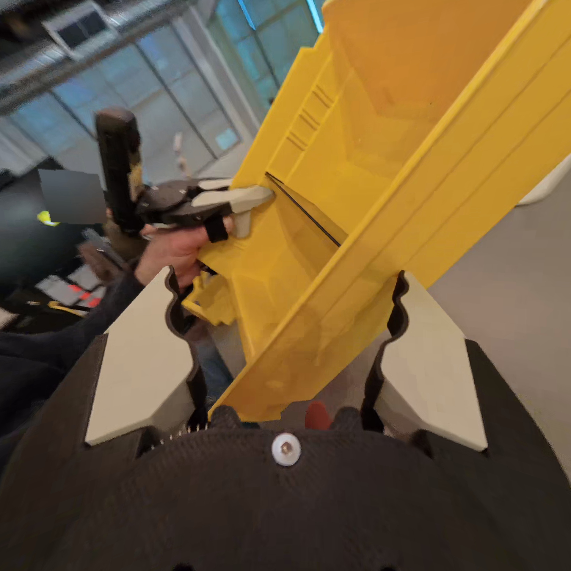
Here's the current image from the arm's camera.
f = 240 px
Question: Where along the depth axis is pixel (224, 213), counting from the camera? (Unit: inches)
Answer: 10.4 inches

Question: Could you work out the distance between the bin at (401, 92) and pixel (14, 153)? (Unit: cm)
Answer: 531.7 centimeters

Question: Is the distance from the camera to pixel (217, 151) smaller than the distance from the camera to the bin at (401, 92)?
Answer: nope

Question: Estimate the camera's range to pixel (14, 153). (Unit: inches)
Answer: 132.9 inches

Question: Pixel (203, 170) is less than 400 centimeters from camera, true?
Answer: nope

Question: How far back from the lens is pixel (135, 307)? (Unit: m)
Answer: 0.093 meters

